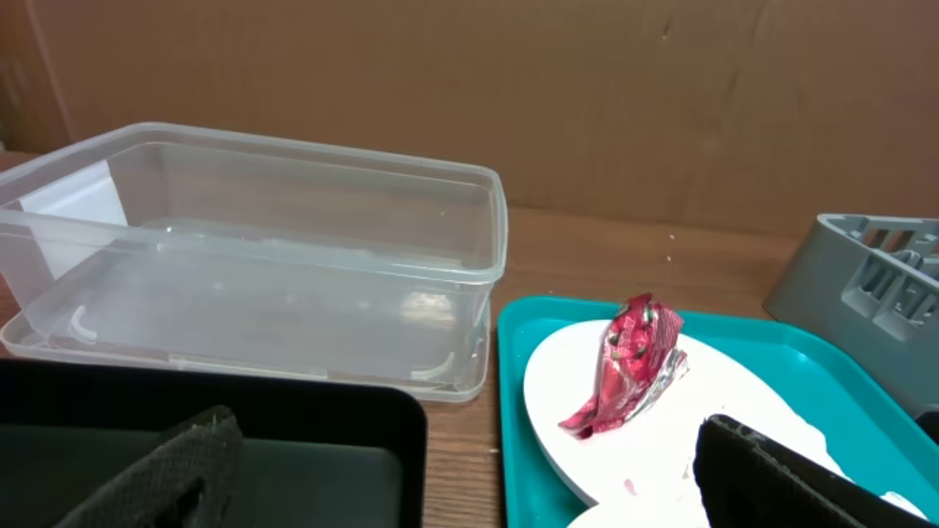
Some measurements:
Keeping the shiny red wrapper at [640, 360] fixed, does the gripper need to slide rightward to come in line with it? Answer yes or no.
yes
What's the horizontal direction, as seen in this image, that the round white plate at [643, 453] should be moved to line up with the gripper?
left
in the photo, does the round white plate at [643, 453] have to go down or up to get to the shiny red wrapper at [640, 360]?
up
